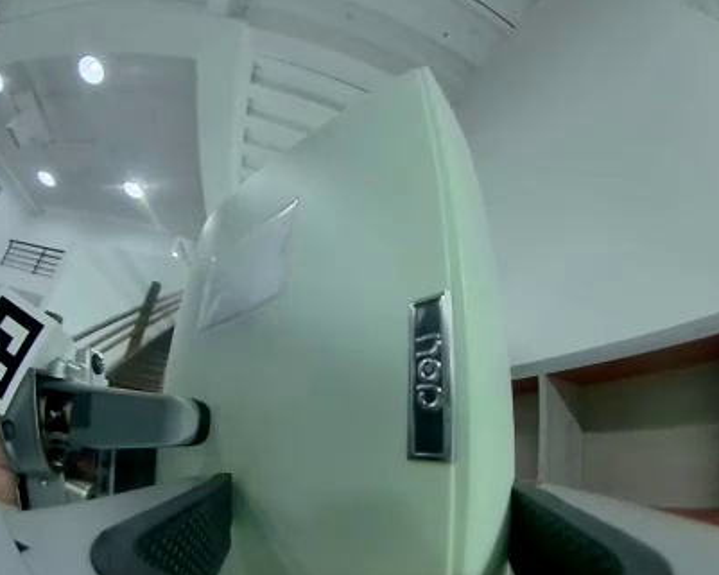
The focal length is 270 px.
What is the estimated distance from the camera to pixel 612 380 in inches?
13.38

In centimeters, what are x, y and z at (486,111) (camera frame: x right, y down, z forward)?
(55.4, -80.7, 108.1)

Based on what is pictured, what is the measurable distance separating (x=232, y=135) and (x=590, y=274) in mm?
2047

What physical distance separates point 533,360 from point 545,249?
276 millimetres

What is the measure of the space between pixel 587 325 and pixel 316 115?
6.422 ft

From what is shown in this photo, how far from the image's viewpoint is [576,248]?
506 mm

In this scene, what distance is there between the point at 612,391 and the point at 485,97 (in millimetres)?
1361

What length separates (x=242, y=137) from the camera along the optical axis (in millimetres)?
1829

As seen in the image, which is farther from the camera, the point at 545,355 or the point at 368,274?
the point at 545,355

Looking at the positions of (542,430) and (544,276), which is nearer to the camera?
(542,430)

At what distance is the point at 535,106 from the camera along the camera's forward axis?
2.598 ft

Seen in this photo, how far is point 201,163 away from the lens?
1.856m

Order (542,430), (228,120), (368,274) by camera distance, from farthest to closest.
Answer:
(228,120)
(542,430)
(368,274)

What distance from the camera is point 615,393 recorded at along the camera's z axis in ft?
1.077

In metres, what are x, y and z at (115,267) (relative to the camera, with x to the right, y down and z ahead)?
(-3.326, -0.406, 3.046)

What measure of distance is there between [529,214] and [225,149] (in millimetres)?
1937

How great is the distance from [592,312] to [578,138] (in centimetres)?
49.9

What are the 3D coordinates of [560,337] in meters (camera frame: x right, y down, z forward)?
(0.409, 0.088, 0.469)

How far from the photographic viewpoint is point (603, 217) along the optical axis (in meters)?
0.460

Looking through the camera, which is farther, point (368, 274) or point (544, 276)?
point (544, 276)

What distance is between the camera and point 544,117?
2.411ft

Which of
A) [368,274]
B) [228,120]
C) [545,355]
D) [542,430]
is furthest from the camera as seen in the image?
[228,120]

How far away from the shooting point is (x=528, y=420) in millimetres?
459
